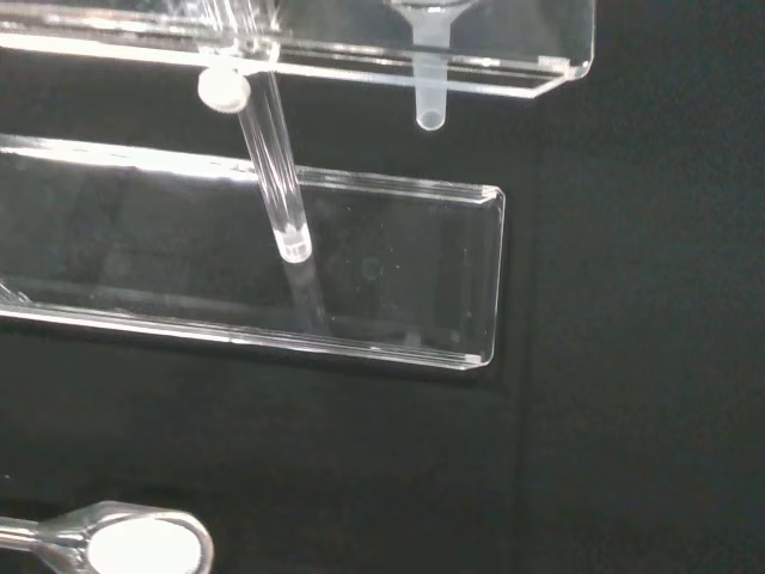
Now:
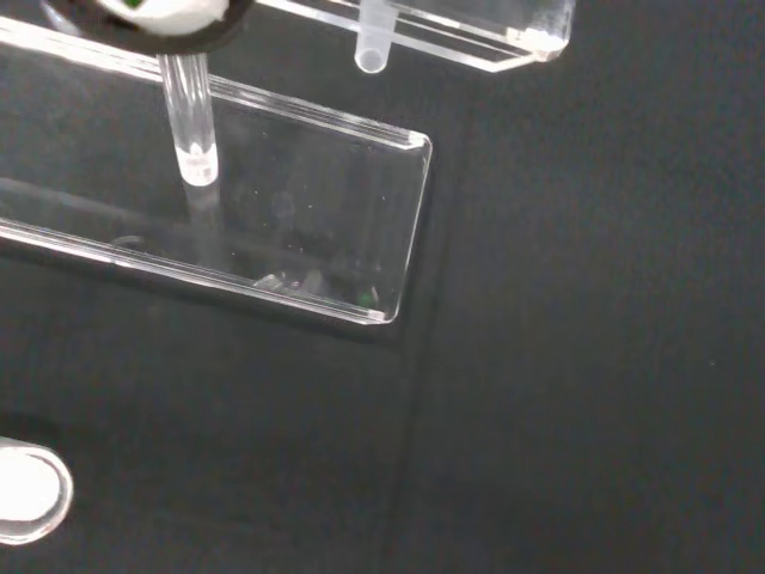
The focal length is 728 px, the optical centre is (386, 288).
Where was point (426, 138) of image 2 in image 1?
[498, 189]
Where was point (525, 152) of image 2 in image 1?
[596, 188]
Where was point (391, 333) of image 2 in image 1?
[490, 373]
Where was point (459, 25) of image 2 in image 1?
[499, 62]
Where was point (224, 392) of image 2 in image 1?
[340, 447]
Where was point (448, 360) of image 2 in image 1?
[551, 394]
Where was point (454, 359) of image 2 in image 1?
[556, 393]
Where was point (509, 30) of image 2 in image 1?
[541, 57]
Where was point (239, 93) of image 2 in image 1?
[323, 178]
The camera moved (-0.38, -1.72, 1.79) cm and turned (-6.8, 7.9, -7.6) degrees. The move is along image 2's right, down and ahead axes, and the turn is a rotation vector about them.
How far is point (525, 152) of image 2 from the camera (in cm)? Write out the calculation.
In image 1: (596, 188)
Lens distortion: small
Corrected for the turn = (596, 188) rotated by (6.8, -7.9, 7.6) degrees = (511, 125)
Disparity in y = 125 - 152 = -27 px
Pixels from centre = 125 - 288 = -163 px
Depth = (focal length × move down - pixels from centre × move ahead) / disparity = (728 × (-1.72) - (-163) × 1.79) / (-27) = (-1252.16 - (-291.77)) / (-27) = -960.39 / (-27) = 35.6 cm
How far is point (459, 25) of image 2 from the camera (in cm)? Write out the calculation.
In image 1: (499, 62)
Lens distortion: small
Corrected for the turn = (499, 62) rotated by (6.8, -7.9, 7.6) degrees = (436, -21)
Disparity in y = -21 - 25 = -46 px
Pixels from centre = -21 - 288 = -309 px
Depth = (focal length × move down - pixels from centre × move ahead) / disparity = (728 × (-1.72) - (-309) × 1.79) / (-46) = (-1252.16 - (-553.11)) / (-46) = -699.05 / (-46) = 15.2 cm
